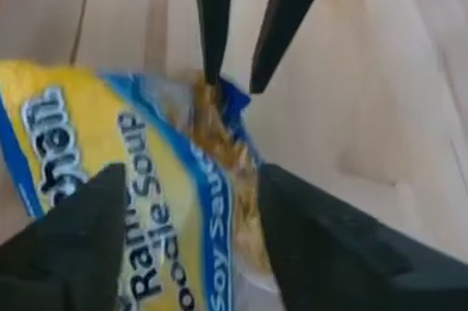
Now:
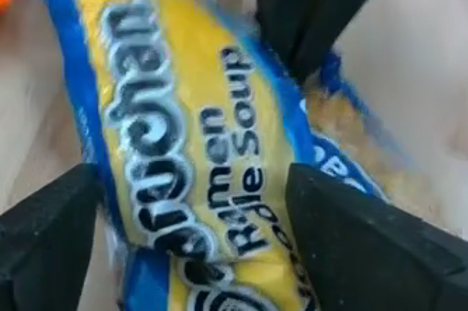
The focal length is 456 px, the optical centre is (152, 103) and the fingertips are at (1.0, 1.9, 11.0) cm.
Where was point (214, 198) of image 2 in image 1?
[130, 236]
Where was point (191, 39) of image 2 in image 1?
[93, 115]
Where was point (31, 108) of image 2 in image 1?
out of view
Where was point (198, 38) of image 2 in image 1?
[99, 112]
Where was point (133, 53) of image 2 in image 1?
[48, 137]
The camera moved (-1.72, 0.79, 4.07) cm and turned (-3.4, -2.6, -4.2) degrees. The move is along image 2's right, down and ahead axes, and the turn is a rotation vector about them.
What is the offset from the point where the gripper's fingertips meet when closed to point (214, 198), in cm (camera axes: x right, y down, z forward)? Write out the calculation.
Same point in image 1: (130, 236)
Lens distortion: small
With the camera's turn undone = (130, 236) rotated by (3.4, 2.6, 4.2) degrees = (142, 206)
Shift in x = 142 - 214 = -72 px
Pixels from centre = 142 - 152 = -10 px
Depth = (focal length * move right - pixels from centre * move ahead) / shift = (456 * (-1.72) - (-10) * 4.07) / (-72) = (-784.32 - (-40.7)) / (-72) = -743.62 / (-72) = 10.3 cm
Right of the camera = (x - centre x) * depth / focal length = (214 - 152) * 10.3 / 456 = 1.4 cm
Down from the camera = (y - centre y) * depth / focal length = (198 - 103) * 10.3 / 456 = 2.1 cm
From the fingertips = (right, down, depth) - fingertips = (1.4, 2.1, 10.3) - (1.0, 1.9, 11.0) = (0.4, 0.2, -0.7) cm
Between the fingers? yes
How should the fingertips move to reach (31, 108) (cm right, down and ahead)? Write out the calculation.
Same point in image 1: out of view, so can't triangulate
Depth by eye ~ 13.8 cm
Right of the camera = (x - centre x) * depth / focal length = (31 - 152) * 13.8 / 456 = -3.7 cm
Down from the camera = (y - centre y) * depth / focal length = (108 - 103) * 13.8 / 456 = 0.2 cm
From the fingertips = (right, down, depth) - fingertips = (-3.7, 0.2, 13.8) - (1.0, 1.9, 11.0) = (-4.7, -1.7, 2.8) cm
Between the fingers? no
